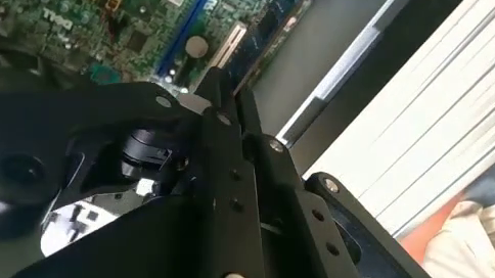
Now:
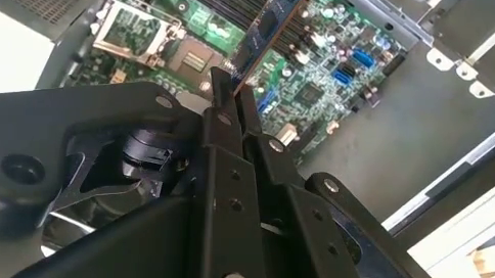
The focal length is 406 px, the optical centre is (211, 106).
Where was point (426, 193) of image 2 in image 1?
[376, 25]
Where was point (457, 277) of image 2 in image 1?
[462, 237]
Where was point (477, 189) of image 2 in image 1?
[438, 9]
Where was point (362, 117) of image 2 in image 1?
[320, 3]
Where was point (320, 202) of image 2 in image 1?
on the gripper
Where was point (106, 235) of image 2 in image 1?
on the gripper
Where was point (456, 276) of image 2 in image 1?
[461, 236]
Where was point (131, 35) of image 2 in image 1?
out of view
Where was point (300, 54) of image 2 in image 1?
out of view
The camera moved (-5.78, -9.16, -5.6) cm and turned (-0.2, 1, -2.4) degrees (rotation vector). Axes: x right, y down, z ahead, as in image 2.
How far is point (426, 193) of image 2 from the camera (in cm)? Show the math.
Match in image 1: (376, 25)
Lens distortion: small
With the camera's turn undone = (376, 25) rotated by (0.2, -1, 2.4) degrees = (371, 31)
Shift in y = 31 − 193 = -162 px
Pixels from centre = 31 − 106 = -75 px
Depth = (focal length × move down − pixels from centre × move ahead) / shift = (406 × (-9.16) − (-75) × (-5.6)) / (-162) = (-3718.96 − 420) / (-162) = -4138.96 / (-162) = 25.5 cm
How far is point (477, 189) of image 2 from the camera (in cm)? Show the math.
Match in image 1: (438, 9)
Lens distortion: small
With the camera's turn undone = (438, 9) rotated by (0.2, -1, 2.4) degrees = (433, 18)
Shift in y = 18 − 189 = -171 px
Pixels from centre = 18 − 106 = -88 px
Depth = (focal length × move down − pixels from centre × move ahead) / shift = (406 × (-9.16) − (-88) × (-5.6)) / (-171) = (-3718.96 − 492.8) / (-171) = -4211.76 / (-171) = 24.6 cm
